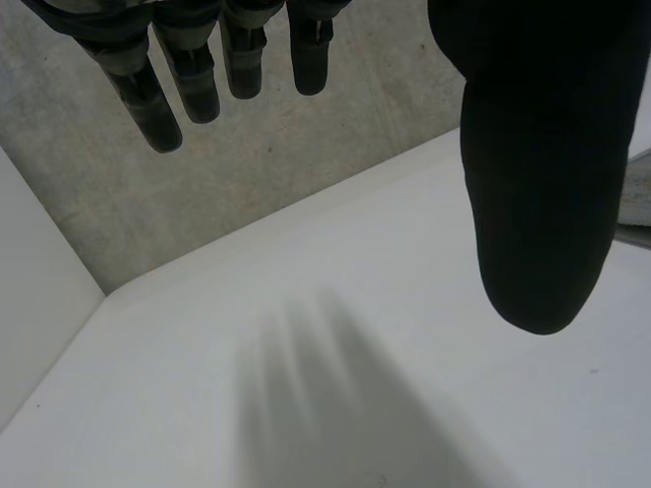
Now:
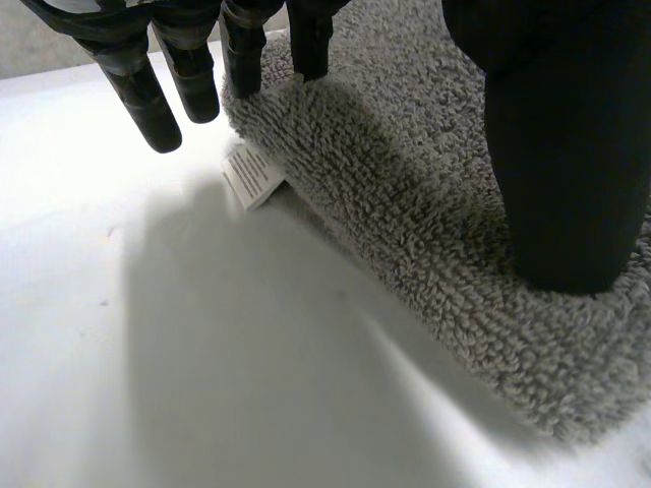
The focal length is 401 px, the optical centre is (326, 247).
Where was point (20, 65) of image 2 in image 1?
[245, 217]
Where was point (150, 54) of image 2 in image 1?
[336, 185]
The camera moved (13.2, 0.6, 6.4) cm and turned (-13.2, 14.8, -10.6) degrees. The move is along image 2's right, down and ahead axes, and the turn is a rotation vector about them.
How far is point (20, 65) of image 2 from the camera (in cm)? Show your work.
Same point in image 1: (245, 217)
Lens distortion: small
Without the rotation = (245, 217) rotated by (13.2, -14.8, 10.6) degrees = (139, 86)
Shift in x = 139 − 20 = 119 px
Pixels from centre = 139 − 326 = -187 px
Depth = (focal length × move right − pixels from centre × move ahead) / shift = (401 × 13.2 − (-187) × 6.4) / 119 = (5293.2 − (-1196.8)) / 119 = 6490 / 119 = 54.5 cm
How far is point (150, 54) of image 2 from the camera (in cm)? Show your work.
Same point in image 1: (336, 185)
Lens distortion: small
Without the rotation = (336, 185) rotated by (13.2, -14.8, 10.6) degrees = (250, 75)
Shift in x = 250 − 150 = 100 px
Pixels from centre = 250 − 326 = -76 px
Depth = (focal length × move right − pixels from centre × move ahead) / shift = (401 × 13.2 − (-76) × 6.4) / 100 = (5293.2 − (-486.4)) / 100 = 5779.6 / 100 = 57.8 cm
